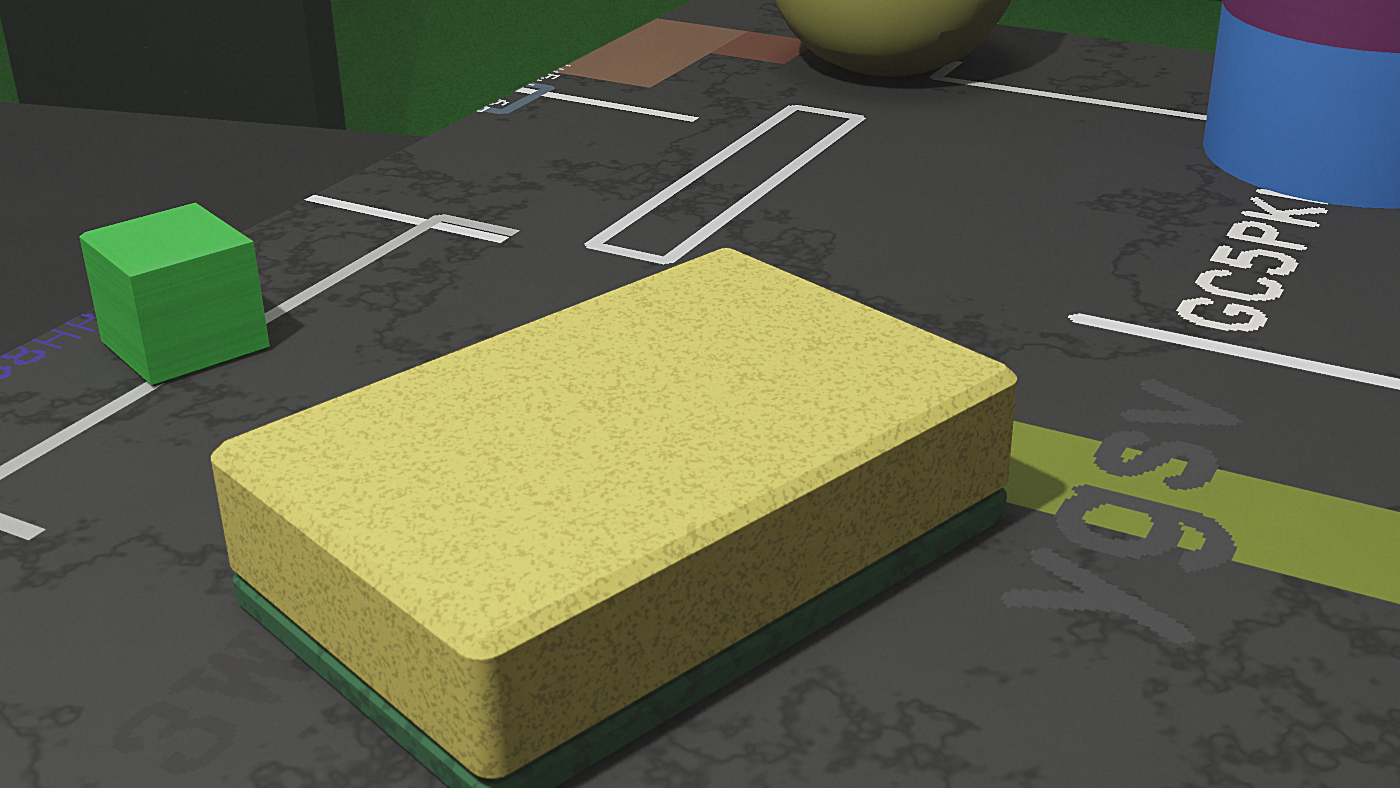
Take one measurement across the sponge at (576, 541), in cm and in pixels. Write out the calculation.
True size ~ 12.7 cm
Endpoints: (293, 651), (1012, 372)
Size in the image = sqrt((1012 - 293)**2 + (651 - 372)**2) = 771 px
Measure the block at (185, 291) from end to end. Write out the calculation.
True size ~ 3.6 cm
Endpoints: (96, 315), (257, 272)
Size in the image = sqrt((257 - 96)**2 + (315 - 272)**2) = 167 px
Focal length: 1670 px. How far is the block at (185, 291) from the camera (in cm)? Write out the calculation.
Depth = focal length * true size / size in the image = 1670 * 3.6 / 167 = 36.0 cm
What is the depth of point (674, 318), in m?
0.302
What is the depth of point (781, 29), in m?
0.563
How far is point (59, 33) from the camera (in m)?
1.650
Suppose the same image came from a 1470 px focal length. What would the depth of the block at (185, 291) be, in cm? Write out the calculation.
Depth = focal length * true size / size in the image = 1470 * 3.6 / 167 = 31.7 cm
